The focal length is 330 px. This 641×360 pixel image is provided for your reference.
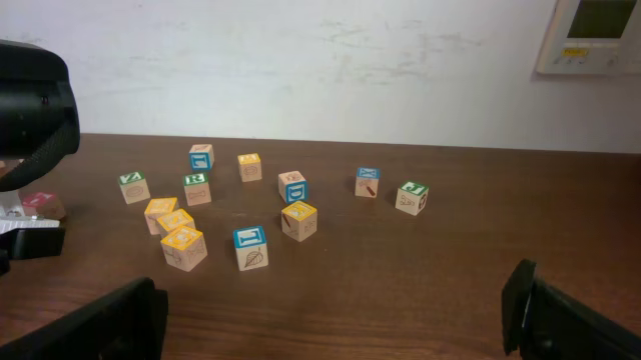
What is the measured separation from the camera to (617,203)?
1.484 ft

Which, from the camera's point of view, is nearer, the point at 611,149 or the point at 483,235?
the point at 483,235

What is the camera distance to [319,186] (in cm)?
48.2

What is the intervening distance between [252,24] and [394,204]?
0.37 meters

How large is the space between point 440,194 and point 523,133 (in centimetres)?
26.3

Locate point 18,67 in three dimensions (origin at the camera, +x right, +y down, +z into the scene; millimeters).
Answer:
(-162, -60, 174)

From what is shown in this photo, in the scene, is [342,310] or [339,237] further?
[339,237]

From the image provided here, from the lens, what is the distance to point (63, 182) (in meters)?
0.48

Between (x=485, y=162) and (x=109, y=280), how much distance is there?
0.57m

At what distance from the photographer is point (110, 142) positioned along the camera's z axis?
24.13 inches

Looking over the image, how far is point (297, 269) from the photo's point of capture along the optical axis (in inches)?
13.25

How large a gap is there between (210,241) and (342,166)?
25.0 centimetres

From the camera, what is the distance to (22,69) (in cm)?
17.5

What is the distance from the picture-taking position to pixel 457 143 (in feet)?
2.02

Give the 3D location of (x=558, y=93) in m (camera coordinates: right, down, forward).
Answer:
(0.414, -0.147, 0.553)

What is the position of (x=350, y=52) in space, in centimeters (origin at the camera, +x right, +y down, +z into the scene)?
(5.4, -21.3, 54.5)

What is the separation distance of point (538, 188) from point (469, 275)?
0.25 m

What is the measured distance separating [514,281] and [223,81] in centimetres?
58.0

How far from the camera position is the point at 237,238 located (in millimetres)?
328

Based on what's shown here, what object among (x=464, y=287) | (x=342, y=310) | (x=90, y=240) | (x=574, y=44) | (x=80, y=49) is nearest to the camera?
(x=342, y=310)

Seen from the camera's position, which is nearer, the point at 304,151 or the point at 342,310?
the point at 342,310

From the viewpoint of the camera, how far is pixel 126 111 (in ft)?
2.05

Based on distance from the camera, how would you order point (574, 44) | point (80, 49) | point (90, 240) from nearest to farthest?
point (90, 240), point (574, 44), point (80, 49)
